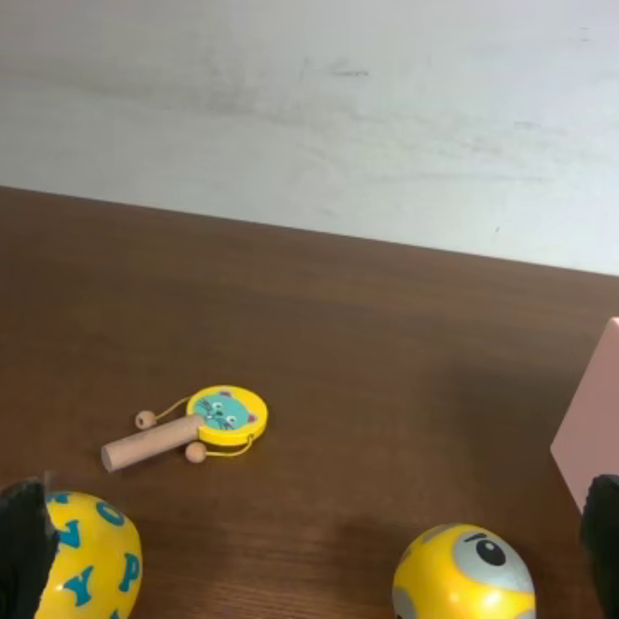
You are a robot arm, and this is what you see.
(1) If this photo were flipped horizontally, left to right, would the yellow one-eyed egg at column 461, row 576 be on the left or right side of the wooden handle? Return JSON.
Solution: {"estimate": "left"}
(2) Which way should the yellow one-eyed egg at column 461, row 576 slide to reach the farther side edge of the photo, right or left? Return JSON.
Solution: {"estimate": "left"}
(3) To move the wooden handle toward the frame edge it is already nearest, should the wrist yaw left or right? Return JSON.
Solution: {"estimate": "right"}
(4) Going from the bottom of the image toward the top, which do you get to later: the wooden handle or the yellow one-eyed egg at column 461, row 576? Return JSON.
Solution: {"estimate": "the wooden handle"}
